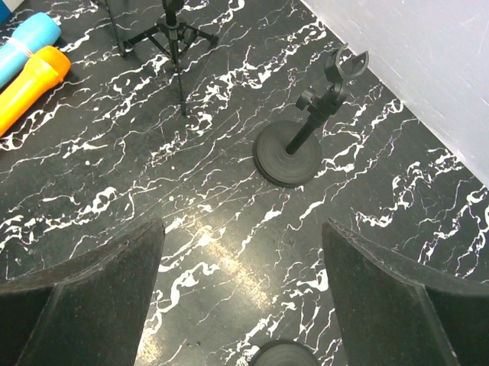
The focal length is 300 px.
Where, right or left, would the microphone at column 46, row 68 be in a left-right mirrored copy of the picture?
right
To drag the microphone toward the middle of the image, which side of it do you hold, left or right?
right
